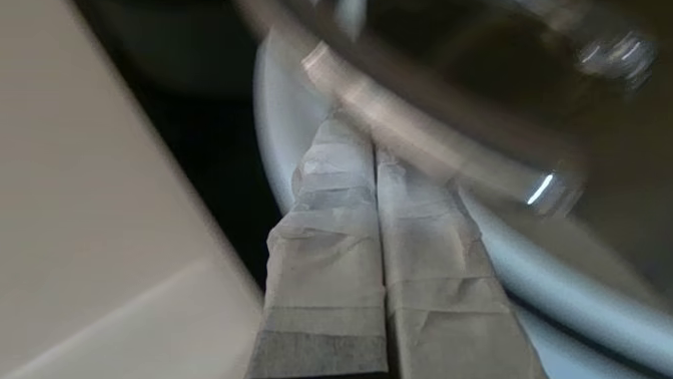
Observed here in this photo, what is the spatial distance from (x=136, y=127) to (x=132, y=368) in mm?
165

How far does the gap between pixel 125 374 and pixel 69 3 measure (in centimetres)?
35.9

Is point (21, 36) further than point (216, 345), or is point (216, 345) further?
point (21, 36)

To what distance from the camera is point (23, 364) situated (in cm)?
29.7

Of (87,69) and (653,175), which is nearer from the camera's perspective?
(653,175)

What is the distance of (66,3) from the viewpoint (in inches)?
20.54

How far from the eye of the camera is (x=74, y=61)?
1.504 ft

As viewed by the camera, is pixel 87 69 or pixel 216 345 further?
pixel 87 69

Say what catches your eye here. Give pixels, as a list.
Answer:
- handle [406, 124]

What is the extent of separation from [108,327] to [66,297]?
34mm

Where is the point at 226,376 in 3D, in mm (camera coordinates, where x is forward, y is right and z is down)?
(272, -46, 78)

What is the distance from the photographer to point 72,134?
40.3cm

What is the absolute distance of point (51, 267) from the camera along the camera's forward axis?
0.333 meters

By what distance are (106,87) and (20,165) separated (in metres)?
0.077

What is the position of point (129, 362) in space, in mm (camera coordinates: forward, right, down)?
(286, -92, 77)

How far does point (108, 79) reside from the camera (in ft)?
1.431

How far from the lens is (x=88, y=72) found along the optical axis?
17.59 inches

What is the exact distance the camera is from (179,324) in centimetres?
29.4
